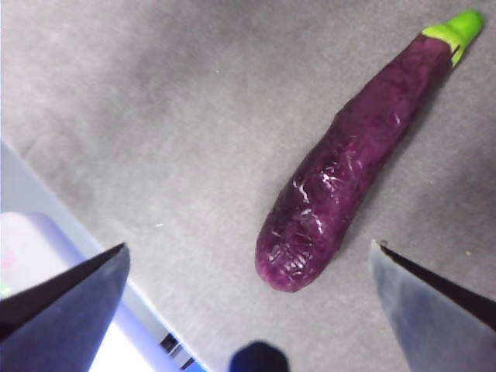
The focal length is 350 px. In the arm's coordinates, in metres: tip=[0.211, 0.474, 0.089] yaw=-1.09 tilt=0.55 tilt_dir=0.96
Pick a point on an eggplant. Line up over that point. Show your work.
Eggplant: at (311, 216)
Where the gripper would land: (273, 247)
Offset right in the picture ≈ 0.019 m
Offset up in the picture ≈ 0.015 m
Picture right, in the arm's axes = (cos(yaw), sin(yaw)) = (cos(-1.09), sin(-1.09)) = (0.462, -0.887)
Picture up, in the arm's axes = (-sin(yaw), cos(yaw)) = (0.887, 0.462)
Move = offset right * picture right + offset up * picture up = 0.019 * (0.462, -0.887) + 0.015 * (0.887, 0.462) = (0.022, -0.010) m
Goal = tip + move = (0.211, 0.474) + (0.022, -0.010) = (0.233, 0.464) m
Distance to move = sqrt(0.022^2 + (-0.010)^2) = 0.024 m
Lined up before the move (within 0.02 m)? 0.024 >= 0.02, so no
